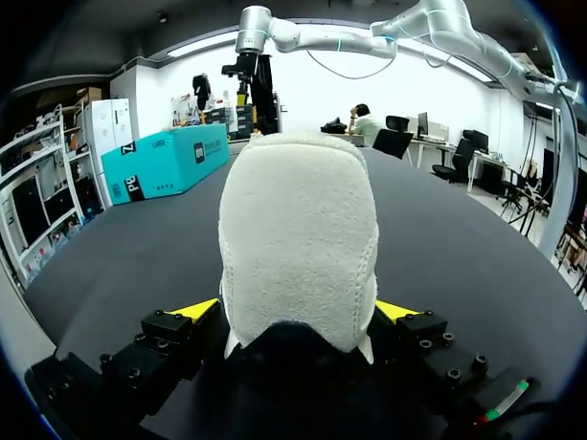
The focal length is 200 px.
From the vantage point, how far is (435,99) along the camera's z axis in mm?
2557

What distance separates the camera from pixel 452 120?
267.0cm

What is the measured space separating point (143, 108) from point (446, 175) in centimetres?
480.3

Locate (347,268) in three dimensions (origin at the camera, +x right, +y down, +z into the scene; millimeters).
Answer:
(16, 14, 57)

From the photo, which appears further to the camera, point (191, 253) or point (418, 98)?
point (418, 98)

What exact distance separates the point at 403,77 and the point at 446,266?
12.543ft

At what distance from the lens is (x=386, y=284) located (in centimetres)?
15.6

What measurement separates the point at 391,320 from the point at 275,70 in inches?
135.24

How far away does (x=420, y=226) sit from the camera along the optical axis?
242 mm

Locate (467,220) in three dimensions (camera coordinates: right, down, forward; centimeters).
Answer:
(29.5, -0.2, 24.8)

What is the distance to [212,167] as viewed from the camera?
0.58 metres

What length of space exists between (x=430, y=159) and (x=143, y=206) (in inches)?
160.70

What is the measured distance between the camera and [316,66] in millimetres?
2481

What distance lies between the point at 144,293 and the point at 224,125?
2.284 ft

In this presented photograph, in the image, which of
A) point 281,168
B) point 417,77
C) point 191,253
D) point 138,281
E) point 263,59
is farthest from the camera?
point 417,77

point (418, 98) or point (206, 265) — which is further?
point (418, 98)

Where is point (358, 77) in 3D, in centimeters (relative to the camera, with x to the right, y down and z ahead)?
(101.9, -226.1, 250.1)

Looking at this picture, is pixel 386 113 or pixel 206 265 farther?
pixel 386 113

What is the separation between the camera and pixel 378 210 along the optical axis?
0.944 ft

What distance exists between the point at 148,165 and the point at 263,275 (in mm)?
486

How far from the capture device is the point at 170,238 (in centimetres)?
24.3

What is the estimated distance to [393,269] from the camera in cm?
17.3

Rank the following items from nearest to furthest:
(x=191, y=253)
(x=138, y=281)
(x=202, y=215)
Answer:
(x=138, y=281)
(x=191, y=253)
(x=202, y=215)
